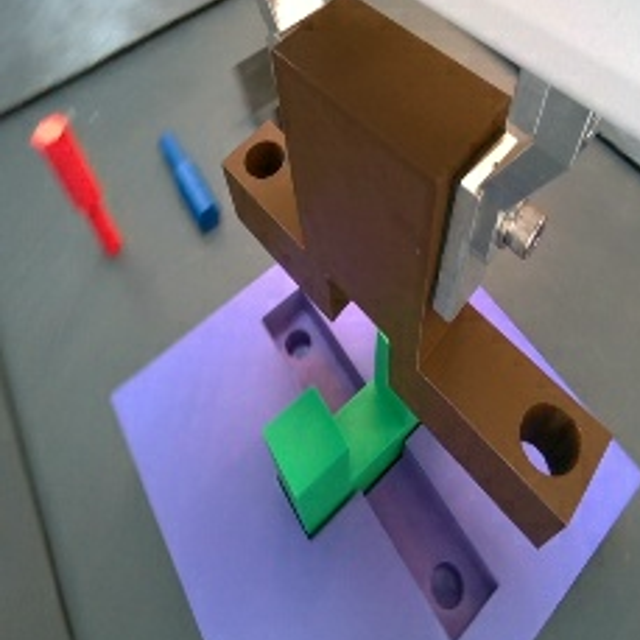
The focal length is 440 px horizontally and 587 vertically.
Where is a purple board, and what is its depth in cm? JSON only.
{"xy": [191, 423], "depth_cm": 26.6}
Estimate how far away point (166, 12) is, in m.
0.528
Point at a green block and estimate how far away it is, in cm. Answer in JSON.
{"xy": [308, 448], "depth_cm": 20.3}
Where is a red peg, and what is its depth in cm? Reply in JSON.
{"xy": [54, 138], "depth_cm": 30.9}
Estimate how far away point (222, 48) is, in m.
0.517
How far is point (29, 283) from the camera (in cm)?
38.0
